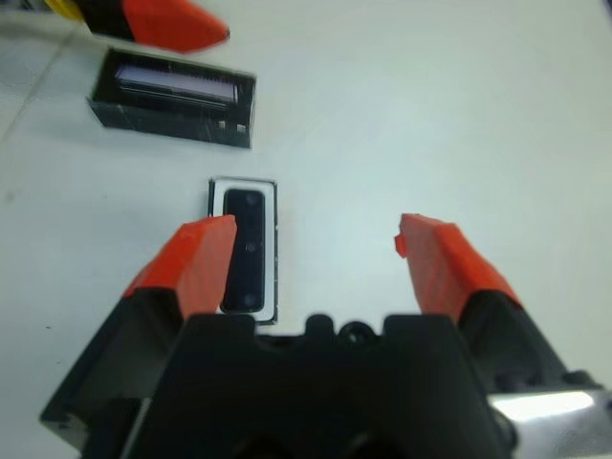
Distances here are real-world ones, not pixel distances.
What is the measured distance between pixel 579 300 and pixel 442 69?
0.933 feet

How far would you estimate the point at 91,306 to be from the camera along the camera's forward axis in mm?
185

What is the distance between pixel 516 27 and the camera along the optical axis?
377 millimetres

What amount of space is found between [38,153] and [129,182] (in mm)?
65

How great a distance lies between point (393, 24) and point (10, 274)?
0.420m

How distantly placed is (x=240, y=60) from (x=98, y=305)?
0.235 metres

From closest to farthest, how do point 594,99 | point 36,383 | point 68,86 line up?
point 36,383, point 68,86, point 594,99

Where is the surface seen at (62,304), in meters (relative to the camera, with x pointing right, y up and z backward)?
(-0.162, -0.037, -0.181)

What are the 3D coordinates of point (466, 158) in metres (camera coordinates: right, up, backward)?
(0.156, 0.092, -0.295)

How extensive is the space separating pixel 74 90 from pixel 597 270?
51.4cm

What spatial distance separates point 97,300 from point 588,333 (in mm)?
422

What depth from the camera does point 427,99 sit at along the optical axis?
30.4 centimetres

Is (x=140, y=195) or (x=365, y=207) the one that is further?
(x=365, y=207)

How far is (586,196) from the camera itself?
320 mm

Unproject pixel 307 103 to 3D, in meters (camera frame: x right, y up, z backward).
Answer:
(-0.007, 0.135, -0.267)

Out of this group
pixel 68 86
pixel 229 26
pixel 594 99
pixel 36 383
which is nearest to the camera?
pixel 36 383

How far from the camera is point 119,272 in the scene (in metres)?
0.194

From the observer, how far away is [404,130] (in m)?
0.287

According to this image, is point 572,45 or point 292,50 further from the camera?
point 572,45

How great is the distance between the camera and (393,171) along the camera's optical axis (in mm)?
271

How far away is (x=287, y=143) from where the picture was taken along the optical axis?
9.90 inches

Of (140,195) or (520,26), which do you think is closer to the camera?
(140,195)

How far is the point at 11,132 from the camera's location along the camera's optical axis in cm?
19.9
